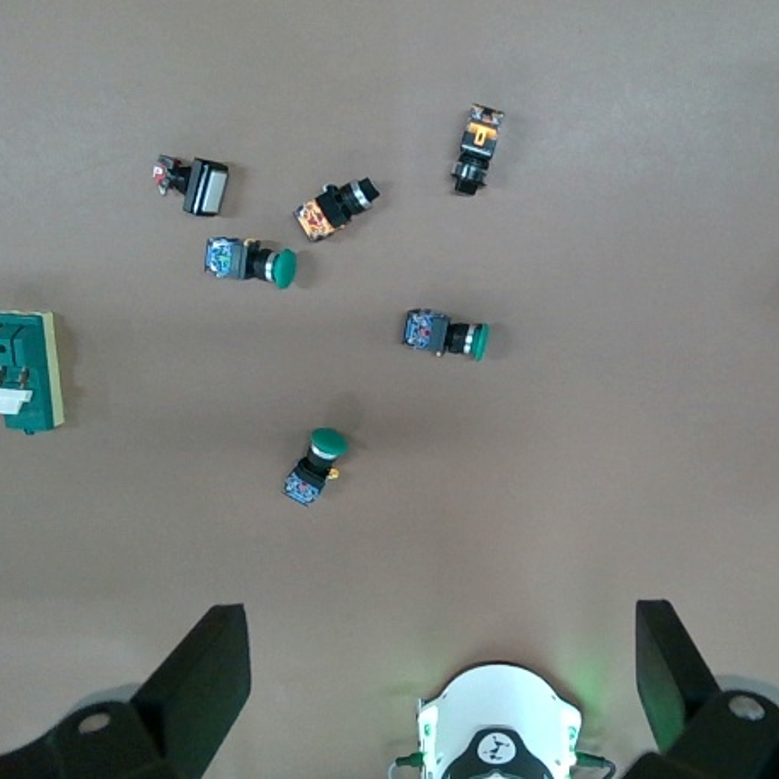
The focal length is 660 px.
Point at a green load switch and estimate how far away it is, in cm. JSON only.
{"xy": [17, 343], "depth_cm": 63.4}
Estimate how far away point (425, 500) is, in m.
0.710
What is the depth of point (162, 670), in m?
0.120
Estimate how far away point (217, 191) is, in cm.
61.7
